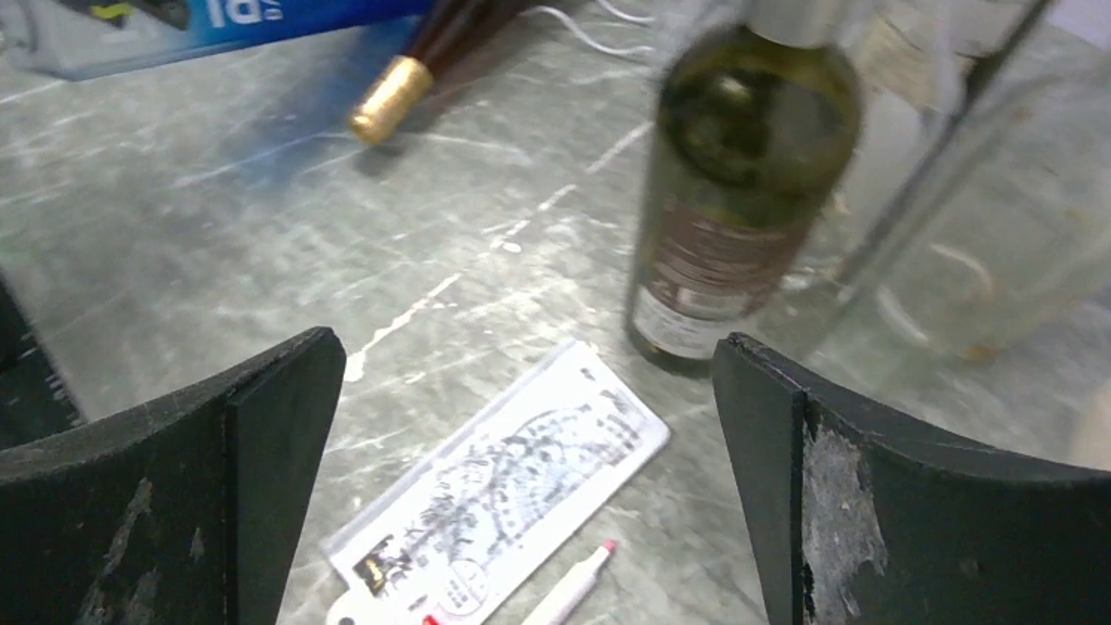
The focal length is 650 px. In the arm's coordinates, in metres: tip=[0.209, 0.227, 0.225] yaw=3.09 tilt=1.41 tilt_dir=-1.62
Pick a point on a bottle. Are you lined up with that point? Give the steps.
Bottle: pixel (756, 125)
Spot straight below the gripper: (549, 514)
Error right in the picture: about 0.071 m
Error up in the picture: about 0.086 m
Picture right, in the arm's axes = (cos(yaw), sin(yaw)) = (cos(3.09), sin(3.09)) = (-0.999, 0.052)
Picture up, in the arm's axes = (-sin(yaw), cos(yaw)) = (-0.052, -0.999)
Move = error right * picture right + error up * picture up = 0.071 * (-0.999, 0.052) + 0.086 * (-0.052, -0.999) = (-0.075, -0.082) m
Goal = tip + move = (0.209, 0.227) + (-0.075, -0.082) = (0.134, 0.145) m
Distance to move = sqrt((-0.075)^2 + (-0.082)^2) = 0.111 m
Lined up (within 0.02 m)? 0.111 >= 0.02, so no
